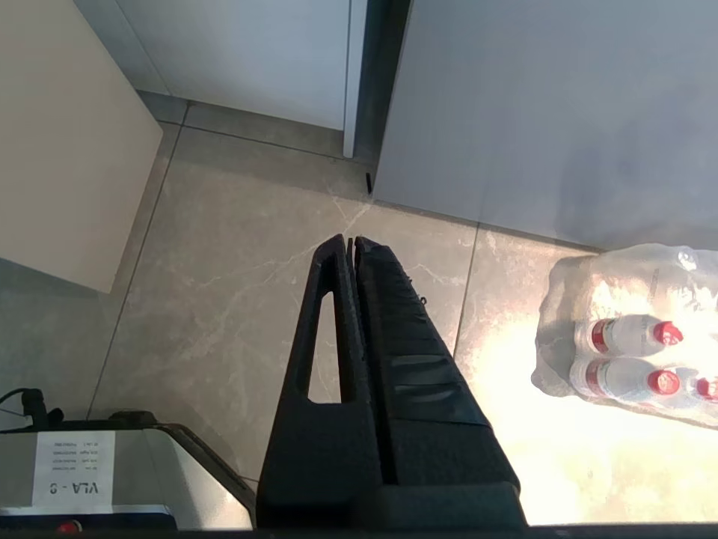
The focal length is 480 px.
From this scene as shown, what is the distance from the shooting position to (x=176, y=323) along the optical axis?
0.806 meters

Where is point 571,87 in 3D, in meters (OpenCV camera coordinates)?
(0.199, -0.172, 0.471)

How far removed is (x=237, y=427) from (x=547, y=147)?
0.621 m

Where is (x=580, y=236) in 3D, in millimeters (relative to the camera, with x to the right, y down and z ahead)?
(351, -52, 803)

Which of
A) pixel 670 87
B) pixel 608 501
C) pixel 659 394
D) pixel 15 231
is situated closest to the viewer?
pixel 670 87

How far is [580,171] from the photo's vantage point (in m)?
0.614

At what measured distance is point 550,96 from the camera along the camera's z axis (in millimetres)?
490

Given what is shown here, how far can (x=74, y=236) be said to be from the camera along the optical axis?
2.066 feet

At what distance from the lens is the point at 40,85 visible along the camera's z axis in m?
0.497

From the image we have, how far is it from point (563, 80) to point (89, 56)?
550mm

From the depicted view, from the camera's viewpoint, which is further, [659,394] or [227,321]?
[227,321]

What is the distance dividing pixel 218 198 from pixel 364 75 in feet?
1.140

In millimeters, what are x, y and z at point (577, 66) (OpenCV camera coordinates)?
(192, -181, 445)

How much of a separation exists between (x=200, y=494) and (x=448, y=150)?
1.717 ft

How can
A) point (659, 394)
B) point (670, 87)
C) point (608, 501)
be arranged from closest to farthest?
1. point (670, 87)
2. point (659, 394)
3. point (608, 501)

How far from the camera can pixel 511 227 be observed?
830mm

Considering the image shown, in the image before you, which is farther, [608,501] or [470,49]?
[608,501]

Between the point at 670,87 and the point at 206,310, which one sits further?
the point at 206,310

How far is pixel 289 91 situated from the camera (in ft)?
2.341

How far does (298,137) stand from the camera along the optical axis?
0.877m

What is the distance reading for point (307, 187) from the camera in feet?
2.823

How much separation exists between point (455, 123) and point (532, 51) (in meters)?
0.141

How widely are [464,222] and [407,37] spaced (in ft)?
1.495
